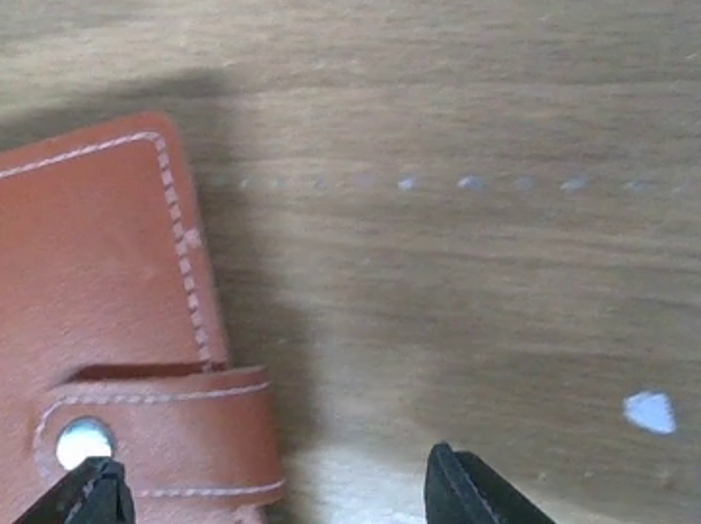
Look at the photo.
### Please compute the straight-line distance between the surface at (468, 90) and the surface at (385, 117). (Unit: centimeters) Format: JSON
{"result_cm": 1.4}

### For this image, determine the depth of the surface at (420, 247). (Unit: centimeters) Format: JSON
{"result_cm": 12.9}

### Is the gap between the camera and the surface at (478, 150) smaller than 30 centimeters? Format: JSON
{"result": true}

